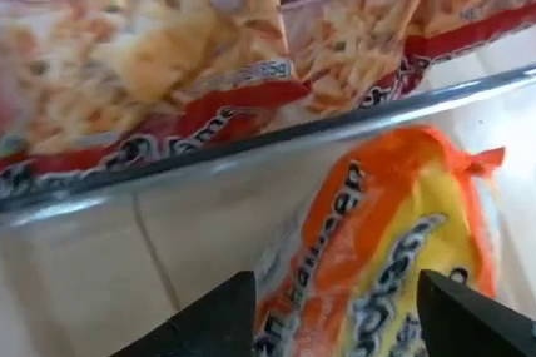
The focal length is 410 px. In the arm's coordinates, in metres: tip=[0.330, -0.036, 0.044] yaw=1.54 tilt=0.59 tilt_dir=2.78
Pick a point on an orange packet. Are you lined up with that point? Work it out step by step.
Orange packet: pixel (373, 276)
Spot straight below the gripper: (349, 292)
Offset right in the picture ≈ 0.005 m
Offset up in the picture ≈ 0.004 m
Picture right, in the arm's axes = (cos(yaw), sin(yaw)) = (cos(1.54), sin(1.54)) = (0.031, 1.000)
Picture up, in the arm's axes = (-sin(yaw), cos(yaw)) = (-1.000, 0.031)
Move = offset right × picture right + offset up × picture up = 0.005 × (0.031, 1.000) + 0.004 × (-1.000, 0.031) = (-0.004, 0.005) m
Goal = tip + move = (0.330, -0.036) + (-0.004, 0.005) = (0.326, -0.031) m
Length of the move = √((-0.004)² + 0.005²) = 0.006 m
Lined up (within 0.02 m)? 0.006 < 0.02, so yes
